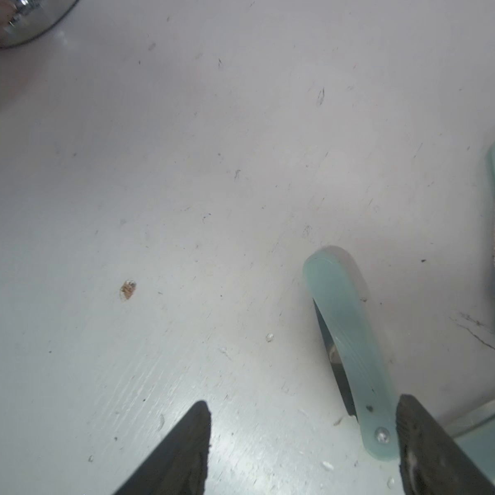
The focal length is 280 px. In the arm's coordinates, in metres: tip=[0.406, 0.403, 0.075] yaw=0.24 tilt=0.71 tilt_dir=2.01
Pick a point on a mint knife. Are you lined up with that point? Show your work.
Mint knife: pixel (350, 343)
Going straight down, the gripper lands at: (301, 382)
Gap right in the image ≈ 0.026 m
Gap up in the image ≈ 0.019 m
Image right, in the arm's axes = (cos(yaw), sin(yaw)) = (cos(0.24), sin(0.24)) = (0.971, 0.238)
Image up, in the arm's axes = (-sin(yaw), cos(yaw)) = (-0.238, 0.971)
Move = gap right × image right + gap up × image up = 0.026 × (0.971, 0.238) + 0.019 × (-0.238, 0.971) = (0.021, 0.025) m
New position = tip + move = (0.406, 0.403) + (0.021, 0.025) = (0.427, 0.428) m
Distance to move = √(0.021² + 0.025²) = 0.033 m
Lined up (within 0.02 m)? 0.033 ≥ 0.02, so no
